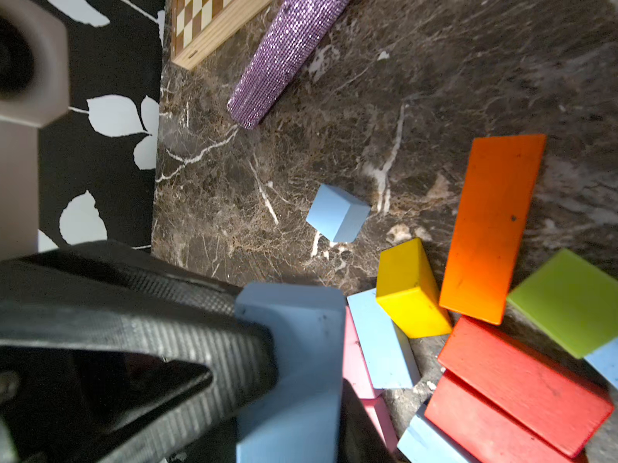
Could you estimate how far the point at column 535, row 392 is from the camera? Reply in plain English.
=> Around 13.1 centimetres.
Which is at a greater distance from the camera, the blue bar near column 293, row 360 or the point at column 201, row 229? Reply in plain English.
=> The point at column 201, row 229 lies farther out.
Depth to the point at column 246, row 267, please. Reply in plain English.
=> The camera is 30.3 centimetres from the point at column 246, row 267.
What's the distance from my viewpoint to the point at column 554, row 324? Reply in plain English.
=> Maybe 11.7 centimetres.
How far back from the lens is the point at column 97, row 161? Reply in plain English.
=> 45.6 centimetres from the camera.
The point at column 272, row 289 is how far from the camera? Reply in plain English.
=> Maybe 7.0 centimetres.
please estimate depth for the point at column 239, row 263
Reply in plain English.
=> I'd estimate 31.2 centimetres.
